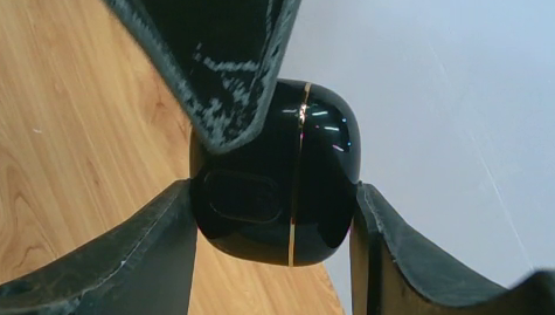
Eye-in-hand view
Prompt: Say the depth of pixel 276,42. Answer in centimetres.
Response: 10.2 cm.

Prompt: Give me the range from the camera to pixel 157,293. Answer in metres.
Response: 0.104 m.

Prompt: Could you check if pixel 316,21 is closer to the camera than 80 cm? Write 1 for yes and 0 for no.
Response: 1

